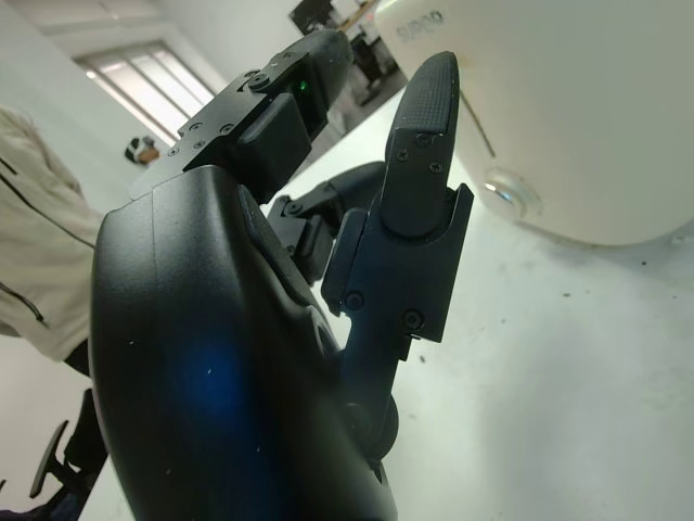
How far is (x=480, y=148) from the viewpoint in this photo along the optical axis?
0.179 meters

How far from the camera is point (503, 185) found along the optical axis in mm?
174
